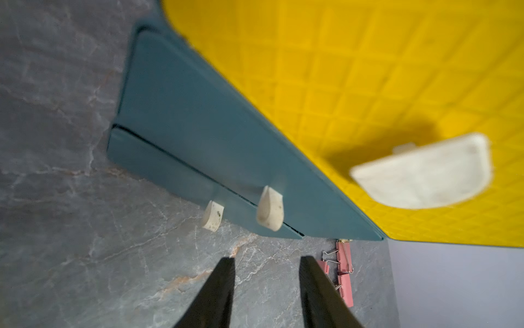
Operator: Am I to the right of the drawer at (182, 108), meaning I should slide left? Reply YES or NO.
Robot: YES
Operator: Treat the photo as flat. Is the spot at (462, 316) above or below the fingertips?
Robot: below
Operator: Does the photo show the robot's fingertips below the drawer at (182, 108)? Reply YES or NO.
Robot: YES
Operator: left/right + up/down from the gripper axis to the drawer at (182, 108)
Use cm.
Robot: left by 3.3 centimetres, up by 7.2 centimetres
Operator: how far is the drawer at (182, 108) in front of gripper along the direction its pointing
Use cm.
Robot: roughly 1.3 centimetres
